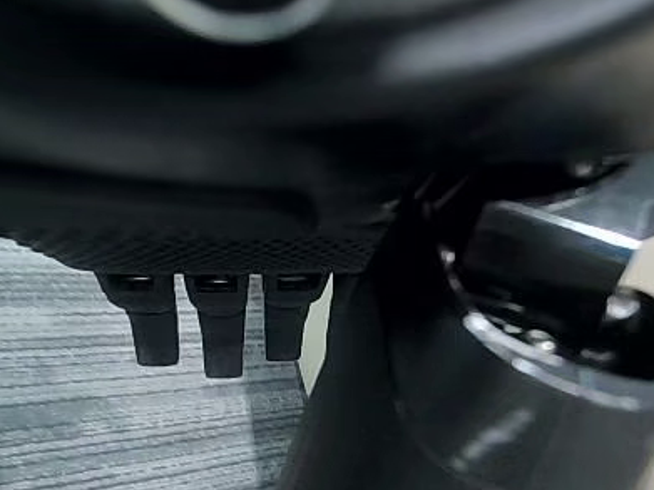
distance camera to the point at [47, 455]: 364 millimeters.
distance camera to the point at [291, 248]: 85 millimeters.
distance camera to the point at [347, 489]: 67 millimeters.
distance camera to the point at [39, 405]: 377 millimeters.
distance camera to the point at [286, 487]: 79 millimeters.
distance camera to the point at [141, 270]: 93 millimeters.
